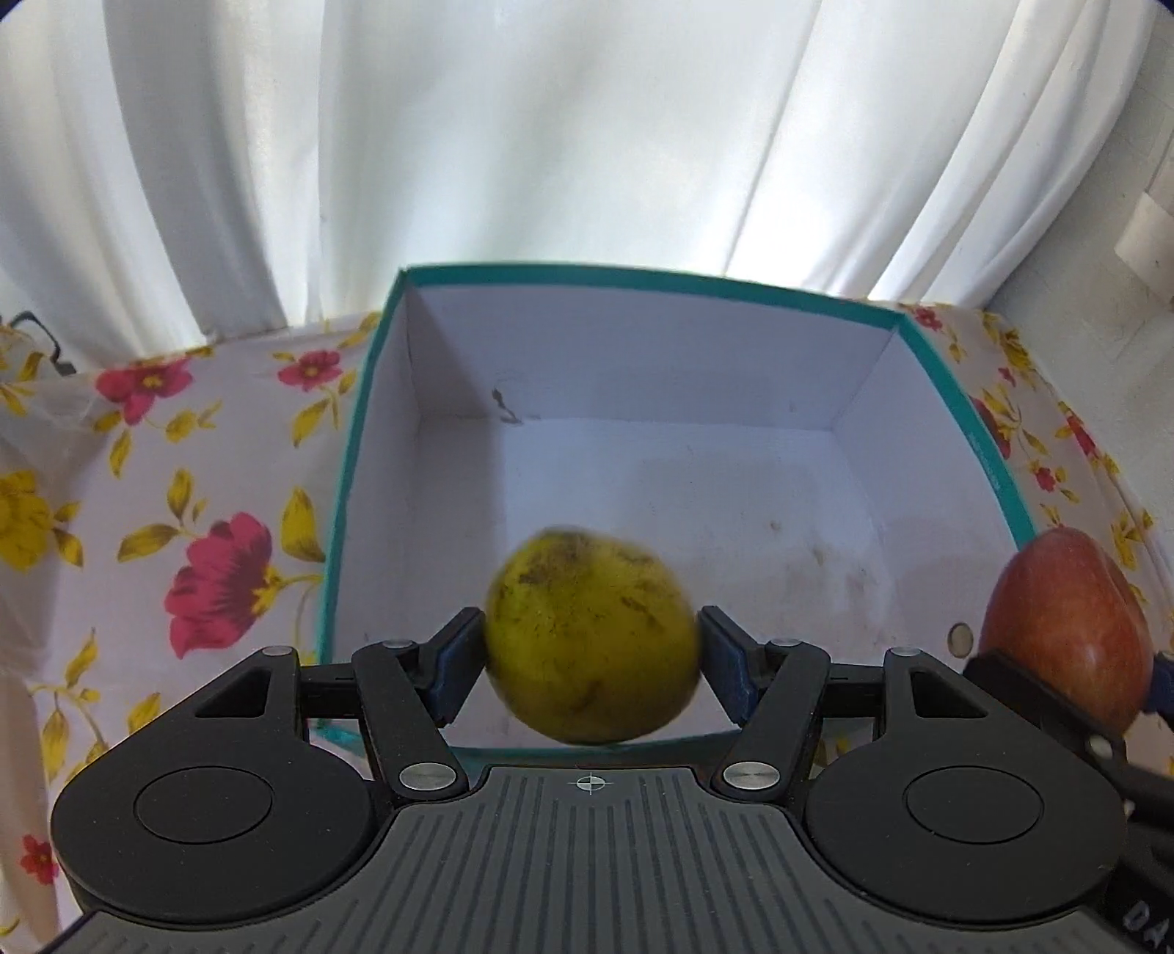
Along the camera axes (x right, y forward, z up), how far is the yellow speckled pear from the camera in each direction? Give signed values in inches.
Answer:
(0.0, 4.4, -1.3)
